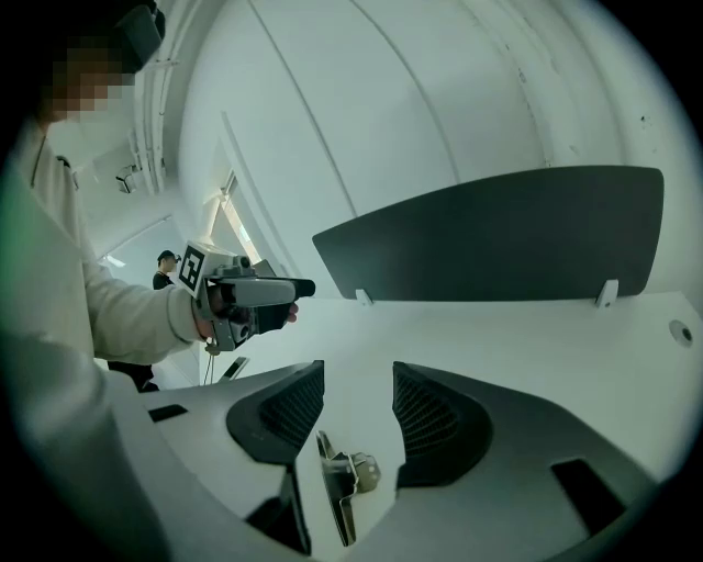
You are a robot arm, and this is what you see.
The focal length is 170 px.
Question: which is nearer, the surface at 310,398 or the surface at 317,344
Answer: The surface at 310,398.

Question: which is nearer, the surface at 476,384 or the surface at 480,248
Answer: The surface at 476,384.

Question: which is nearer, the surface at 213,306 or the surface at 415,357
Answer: The surface at 213,306.

